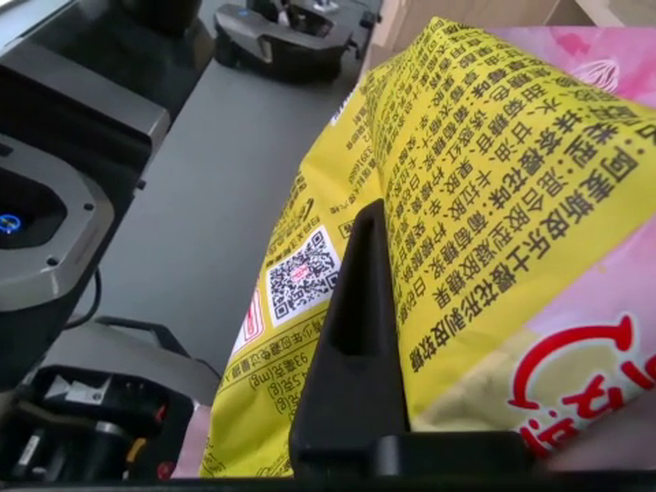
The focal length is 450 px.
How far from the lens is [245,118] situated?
1.91 m

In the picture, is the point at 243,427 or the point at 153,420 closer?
the point at 243,427

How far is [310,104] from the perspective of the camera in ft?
7.04

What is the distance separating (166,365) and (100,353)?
122mm

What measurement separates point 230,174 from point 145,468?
105.3cm

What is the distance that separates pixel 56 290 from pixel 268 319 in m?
0.29

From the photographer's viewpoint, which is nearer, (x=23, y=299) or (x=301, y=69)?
(x=23, y=299)

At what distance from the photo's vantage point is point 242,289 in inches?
51.29

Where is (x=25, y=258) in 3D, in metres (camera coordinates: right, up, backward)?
(-0.213, -0.009, -0.332)

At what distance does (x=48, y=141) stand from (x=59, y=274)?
0.15 metres

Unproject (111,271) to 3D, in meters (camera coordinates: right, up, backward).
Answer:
(-0.566, -0.067, -1.218)

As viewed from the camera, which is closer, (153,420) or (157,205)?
(153,420)

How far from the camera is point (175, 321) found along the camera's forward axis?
115.6 centimetres

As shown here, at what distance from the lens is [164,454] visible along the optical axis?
2.684ft

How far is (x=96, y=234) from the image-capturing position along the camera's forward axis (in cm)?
38.2

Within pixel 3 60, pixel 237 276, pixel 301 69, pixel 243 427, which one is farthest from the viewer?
pixel 301 69

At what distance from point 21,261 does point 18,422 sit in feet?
1.84

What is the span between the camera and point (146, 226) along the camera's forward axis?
4.454 feet

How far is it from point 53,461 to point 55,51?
646 millimetres

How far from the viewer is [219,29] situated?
6.733 feet

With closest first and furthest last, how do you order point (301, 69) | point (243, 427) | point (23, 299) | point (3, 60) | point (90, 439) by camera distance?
1. point (243, 427)
2. point (23, 299)
3. point (3, 60)
4. point (90, 439)
5. point (301, 69)

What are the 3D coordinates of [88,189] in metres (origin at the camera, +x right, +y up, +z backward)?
(-0.202, 0.048, -0.394)

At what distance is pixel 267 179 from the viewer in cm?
167.4
